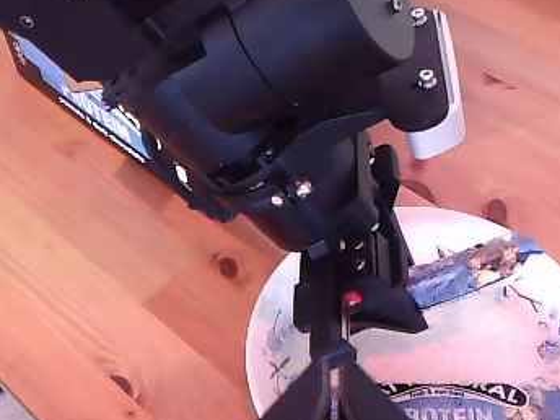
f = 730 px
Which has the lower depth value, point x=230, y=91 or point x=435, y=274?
Closer: point x=230, y=91
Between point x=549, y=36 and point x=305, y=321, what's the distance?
Roughly 15.9 in in a straight line.
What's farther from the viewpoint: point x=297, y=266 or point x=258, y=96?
point x=297, y=266
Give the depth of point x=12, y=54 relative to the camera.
Depth: 22.9 in.
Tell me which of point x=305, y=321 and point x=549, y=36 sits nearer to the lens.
The closer one is point x=305, y=321.
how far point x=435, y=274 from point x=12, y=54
~15.3 in
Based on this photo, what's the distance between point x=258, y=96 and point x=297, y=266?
I'd say 7.3 in.
